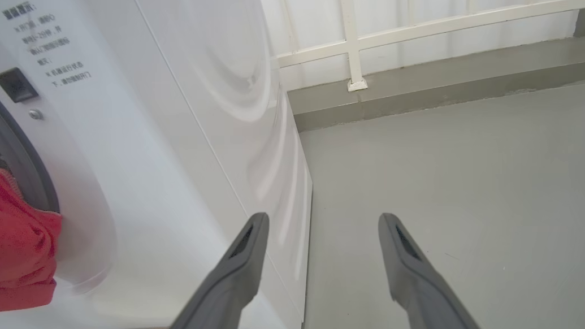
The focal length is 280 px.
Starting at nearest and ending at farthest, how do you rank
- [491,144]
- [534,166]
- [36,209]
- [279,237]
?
[36,209] → [279,237] → [534,166] → [491,144]

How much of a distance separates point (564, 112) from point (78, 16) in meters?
0.991

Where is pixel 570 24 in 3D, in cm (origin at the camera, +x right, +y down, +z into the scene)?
(96.9, -49.3, 87.0)

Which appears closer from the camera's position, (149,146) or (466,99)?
(149,146)

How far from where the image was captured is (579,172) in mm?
521

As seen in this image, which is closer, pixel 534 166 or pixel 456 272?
pixel 456 272

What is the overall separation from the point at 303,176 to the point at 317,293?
0.819ft

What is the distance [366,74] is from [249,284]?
1.106 m

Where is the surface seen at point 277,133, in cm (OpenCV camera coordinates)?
(-2.4, -5.3, 47.3)

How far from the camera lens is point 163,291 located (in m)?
0.331

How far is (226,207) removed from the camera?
27.0 cm

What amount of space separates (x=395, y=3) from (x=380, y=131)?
1.390ft

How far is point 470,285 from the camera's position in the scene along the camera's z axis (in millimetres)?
425

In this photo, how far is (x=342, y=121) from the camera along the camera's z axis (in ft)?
3.092

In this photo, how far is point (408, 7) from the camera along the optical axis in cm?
87.9

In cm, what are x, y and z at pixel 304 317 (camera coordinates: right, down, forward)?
(2.2, 26.7, 46.8)

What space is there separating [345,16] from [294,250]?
2.407ft

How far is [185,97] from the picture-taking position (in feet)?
0.756

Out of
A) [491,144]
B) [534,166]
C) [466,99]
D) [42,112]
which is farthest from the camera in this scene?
[466,99]

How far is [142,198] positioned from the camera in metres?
0.235

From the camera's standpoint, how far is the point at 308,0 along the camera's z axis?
894 millimetres

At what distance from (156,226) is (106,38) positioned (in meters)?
0.157

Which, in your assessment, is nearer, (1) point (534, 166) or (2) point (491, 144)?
(1) point (534, 166)
